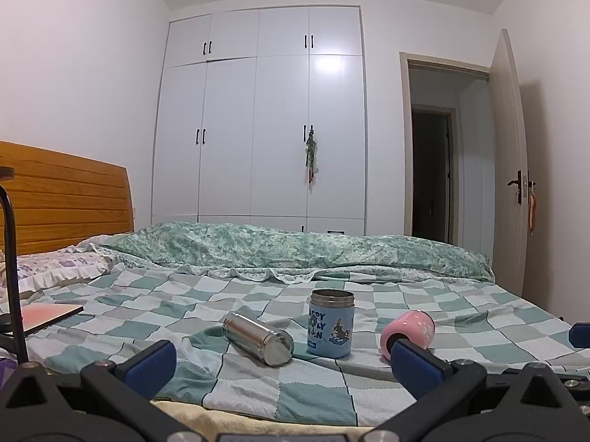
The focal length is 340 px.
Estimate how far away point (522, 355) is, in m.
0.493
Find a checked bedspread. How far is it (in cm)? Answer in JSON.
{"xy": [241, 390], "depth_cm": 42.2}
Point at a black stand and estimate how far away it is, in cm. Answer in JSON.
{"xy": [12, 274], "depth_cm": 31.5}
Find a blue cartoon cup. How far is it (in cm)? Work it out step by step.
Position in the image: (330, 323)
Edge pixels: (307, 322), (352, 325)
Apparent span = sqrt((352 - 307)^2 + (325 - 322)^2) = 45 px
True span ≈ 7.7 cm
Distance from the camera = focal length * true span / apparent span = 340 * 7.7 / 45 = 58.2 cm
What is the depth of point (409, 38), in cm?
214.9
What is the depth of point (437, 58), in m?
2.139
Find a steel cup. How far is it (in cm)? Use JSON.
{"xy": [257, 337], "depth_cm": 54.0}
